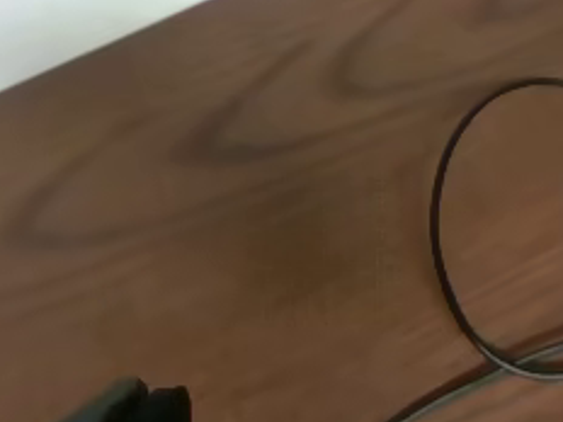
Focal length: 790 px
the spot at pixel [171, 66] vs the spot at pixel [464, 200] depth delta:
7cm.
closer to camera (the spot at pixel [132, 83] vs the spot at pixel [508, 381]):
The spot at pixel [508, 381].
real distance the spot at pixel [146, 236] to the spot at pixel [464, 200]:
18cm.
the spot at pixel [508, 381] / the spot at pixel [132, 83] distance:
29cm.
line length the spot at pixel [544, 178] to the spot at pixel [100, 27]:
29cm.
